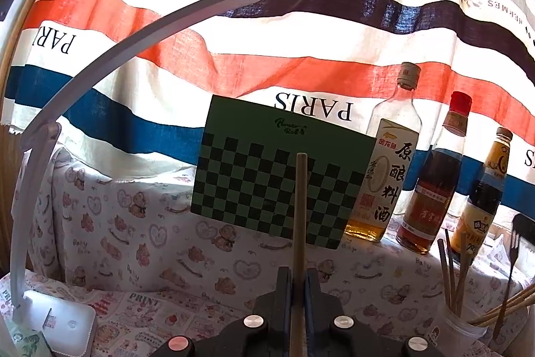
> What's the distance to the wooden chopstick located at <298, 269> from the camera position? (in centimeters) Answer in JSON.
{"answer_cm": 11.2}
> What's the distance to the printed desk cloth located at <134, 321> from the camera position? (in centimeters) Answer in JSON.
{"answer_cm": 24.5}
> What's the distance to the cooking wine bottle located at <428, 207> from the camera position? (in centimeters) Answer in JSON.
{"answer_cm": 31.1}
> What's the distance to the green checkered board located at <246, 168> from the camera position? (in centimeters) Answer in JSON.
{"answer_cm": 23.7}
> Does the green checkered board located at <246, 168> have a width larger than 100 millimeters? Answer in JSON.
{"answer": true}
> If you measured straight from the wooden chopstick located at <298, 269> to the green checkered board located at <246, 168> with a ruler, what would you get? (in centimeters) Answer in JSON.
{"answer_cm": 15.2}
